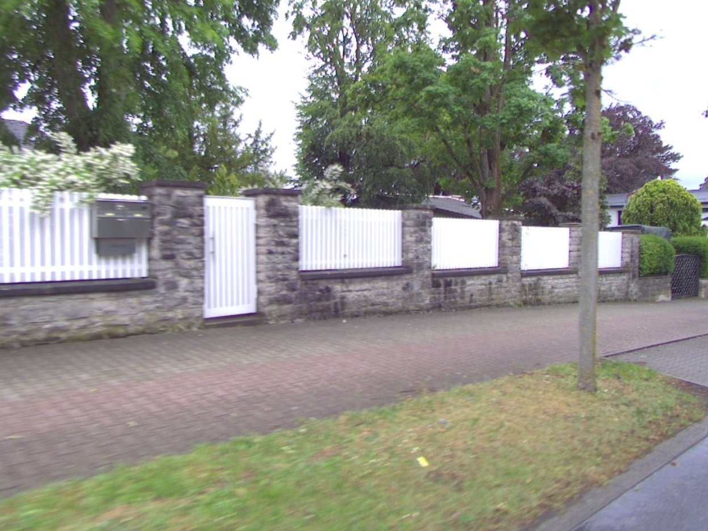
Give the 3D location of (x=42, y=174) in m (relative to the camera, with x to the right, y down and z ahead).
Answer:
(-3.81, -1.07, 6.53)

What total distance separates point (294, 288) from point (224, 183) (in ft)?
38.2

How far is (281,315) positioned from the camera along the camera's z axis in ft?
28.8

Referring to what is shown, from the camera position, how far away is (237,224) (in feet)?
27.3

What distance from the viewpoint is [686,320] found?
13.4 m

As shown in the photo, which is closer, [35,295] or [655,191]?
[35,295]

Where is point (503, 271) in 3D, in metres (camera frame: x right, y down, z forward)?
(3.39, 0.13, 13.27)

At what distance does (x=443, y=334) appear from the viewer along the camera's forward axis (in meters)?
8.83

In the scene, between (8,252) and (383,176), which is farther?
(383,176)

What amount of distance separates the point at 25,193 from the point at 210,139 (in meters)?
17.2

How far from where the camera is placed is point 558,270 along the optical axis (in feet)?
49.2

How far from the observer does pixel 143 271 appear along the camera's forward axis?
734 cm

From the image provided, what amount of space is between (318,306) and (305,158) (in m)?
25.6

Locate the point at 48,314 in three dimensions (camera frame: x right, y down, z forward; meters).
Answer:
(-3.52, 0.54, 6.18)

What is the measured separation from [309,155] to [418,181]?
696cm

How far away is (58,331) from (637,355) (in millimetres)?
8012

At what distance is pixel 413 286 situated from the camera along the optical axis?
437 inches

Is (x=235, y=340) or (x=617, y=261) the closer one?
(x=235, y=340)

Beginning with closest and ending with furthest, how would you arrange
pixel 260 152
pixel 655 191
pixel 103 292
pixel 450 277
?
1. pixel 103 292
2. pixel 450 277
3. pixel 260 152
4. pixel 655 191

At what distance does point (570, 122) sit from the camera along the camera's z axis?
20361 mm

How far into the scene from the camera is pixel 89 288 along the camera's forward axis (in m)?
6.53

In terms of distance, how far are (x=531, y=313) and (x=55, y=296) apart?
31.0 ft

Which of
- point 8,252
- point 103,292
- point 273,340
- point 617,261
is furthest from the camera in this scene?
point 617,261
